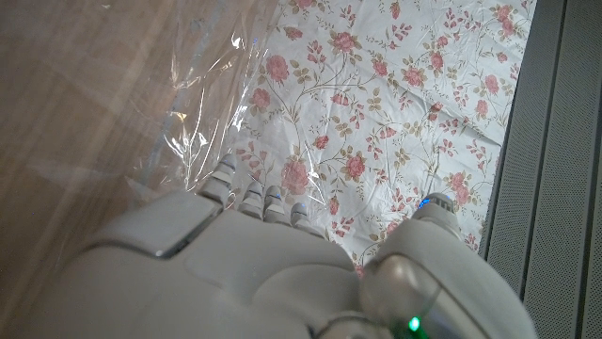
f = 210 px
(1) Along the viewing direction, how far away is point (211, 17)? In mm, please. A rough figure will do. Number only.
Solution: 249
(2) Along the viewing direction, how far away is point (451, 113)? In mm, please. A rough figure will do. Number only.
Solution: 691
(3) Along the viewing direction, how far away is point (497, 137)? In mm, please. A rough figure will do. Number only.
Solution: 727
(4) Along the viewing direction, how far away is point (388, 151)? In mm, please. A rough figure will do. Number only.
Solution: 642
